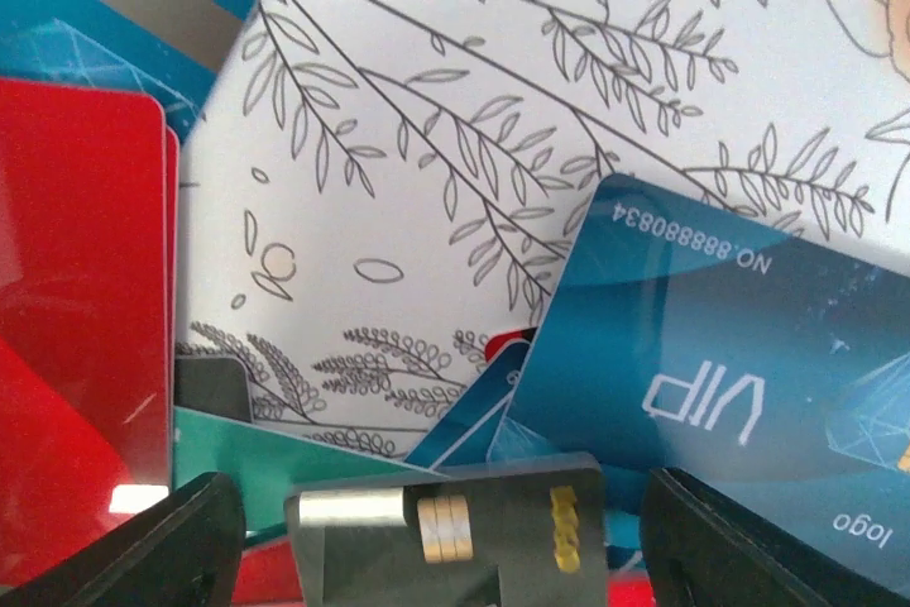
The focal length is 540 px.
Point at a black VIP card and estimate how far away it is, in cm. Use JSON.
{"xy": [483, 540], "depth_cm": 9.4}
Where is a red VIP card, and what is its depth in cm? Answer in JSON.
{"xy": [33, 366], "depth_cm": 8.8}
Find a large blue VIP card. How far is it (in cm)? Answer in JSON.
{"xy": [743, 359], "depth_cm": 8.9}
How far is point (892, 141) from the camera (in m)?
0.085
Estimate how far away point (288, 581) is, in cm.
10.0
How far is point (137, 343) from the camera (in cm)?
8.7
